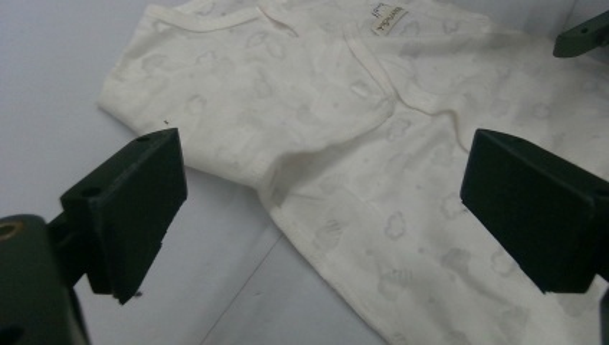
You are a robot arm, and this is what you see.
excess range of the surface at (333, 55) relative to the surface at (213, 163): 4.9cm.
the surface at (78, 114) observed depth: 18.8cm.
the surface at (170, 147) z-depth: 8.6cm.
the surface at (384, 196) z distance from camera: 18.3cm.
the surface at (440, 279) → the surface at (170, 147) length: 15.0cm.
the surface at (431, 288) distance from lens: 16.4cm.
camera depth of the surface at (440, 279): 16.6cm.
